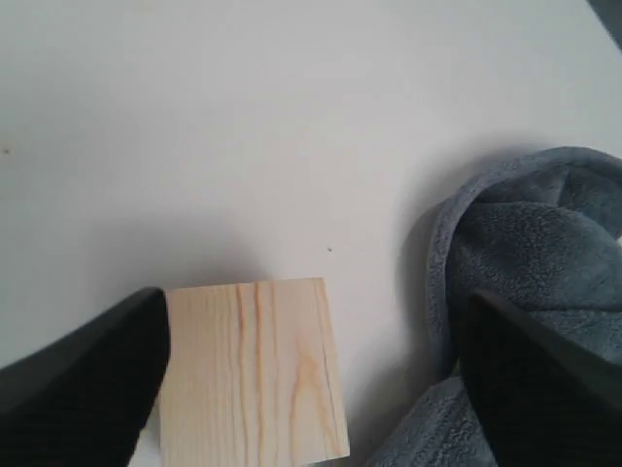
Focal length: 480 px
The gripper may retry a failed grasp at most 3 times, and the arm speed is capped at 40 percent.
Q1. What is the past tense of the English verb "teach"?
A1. Taught

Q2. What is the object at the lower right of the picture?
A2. It is a crumpled dark blue-grey cloth.

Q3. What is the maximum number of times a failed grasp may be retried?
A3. A failed grasp may be retried at most 3 times.

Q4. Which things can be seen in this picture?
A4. A pale wooden block, a dark blue-grey cloth, a whitish surface and two dark gripper fingers are in view.

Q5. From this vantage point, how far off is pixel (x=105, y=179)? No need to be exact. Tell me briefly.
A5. Around 12 inches.

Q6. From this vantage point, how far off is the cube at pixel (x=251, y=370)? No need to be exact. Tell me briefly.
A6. Roughly 8 inches from the viewpoint.

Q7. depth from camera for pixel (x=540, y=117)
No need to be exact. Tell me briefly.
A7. Maybe 17 inches.

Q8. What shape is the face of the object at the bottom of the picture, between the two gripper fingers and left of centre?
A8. Its face is roughly square.

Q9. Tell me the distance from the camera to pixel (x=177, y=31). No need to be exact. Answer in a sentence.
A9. It's 14 inches away.

